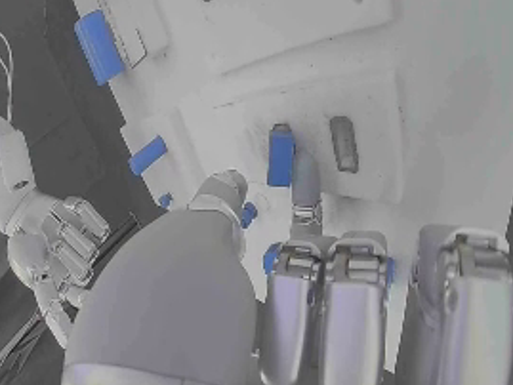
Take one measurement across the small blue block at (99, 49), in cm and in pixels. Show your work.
Physical span ≈ 5.7 cm
Edge pixels: (86, 16), (111, 76)
Span in pixels = √((111 - 86)² + (76 - 16)²) = 65 px
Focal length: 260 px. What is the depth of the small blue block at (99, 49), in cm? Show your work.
Distance from the camera = focal length · physical span / span in pixels = 260 · 5.7 / 65 = 22.8 cm
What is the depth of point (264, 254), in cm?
25.6
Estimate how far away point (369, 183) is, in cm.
11.9
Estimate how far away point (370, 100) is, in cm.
9.8
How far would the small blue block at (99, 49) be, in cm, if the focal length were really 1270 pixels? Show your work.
Distance from the camera = focal length · physical span / span in pixels = 1270 · 5.7 / 65 = 111.4 cm
